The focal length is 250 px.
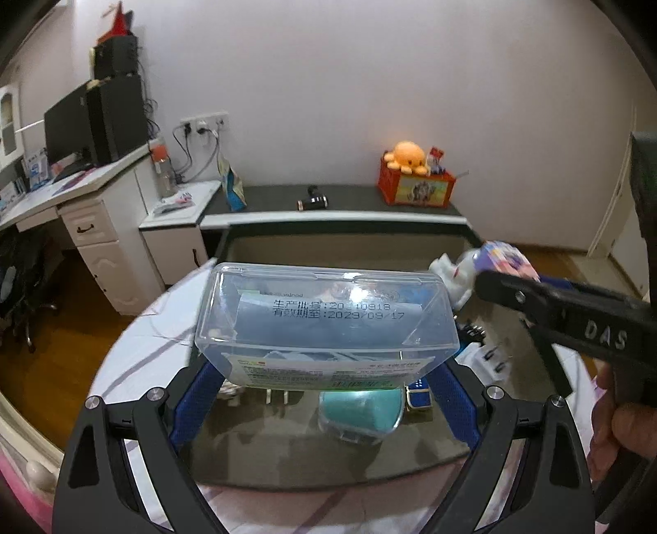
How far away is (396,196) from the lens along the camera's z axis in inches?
41.23

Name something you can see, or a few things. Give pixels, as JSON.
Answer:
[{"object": "clear plastic case", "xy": [327, 325]}]

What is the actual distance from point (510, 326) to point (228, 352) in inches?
9.65

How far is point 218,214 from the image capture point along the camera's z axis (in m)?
0.960

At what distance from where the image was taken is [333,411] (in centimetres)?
13.5

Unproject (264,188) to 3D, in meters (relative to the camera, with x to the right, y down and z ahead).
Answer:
(-0.276, -0.390, 1.145)

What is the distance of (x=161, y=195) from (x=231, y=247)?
107.9cm

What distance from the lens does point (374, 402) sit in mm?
139

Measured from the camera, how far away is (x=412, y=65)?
0.808 m

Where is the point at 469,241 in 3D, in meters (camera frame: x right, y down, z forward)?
(0.175, -0.035, 0.264)

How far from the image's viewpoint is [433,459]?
0.130 metres

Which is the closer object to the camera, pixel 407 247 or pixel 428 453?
pixel 428 453

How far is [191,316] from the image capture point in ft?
0.730

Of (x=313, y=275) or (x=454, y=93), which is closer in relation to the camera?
(x=313, y=275)

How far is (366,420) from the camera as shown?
0.130m

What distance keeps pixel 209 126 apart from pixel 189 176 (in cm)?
28.4

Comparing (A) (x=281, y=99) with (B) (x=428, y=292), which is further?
(A) (x=281, y=99)

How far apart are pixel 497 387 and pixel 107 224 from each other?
106.8 cm
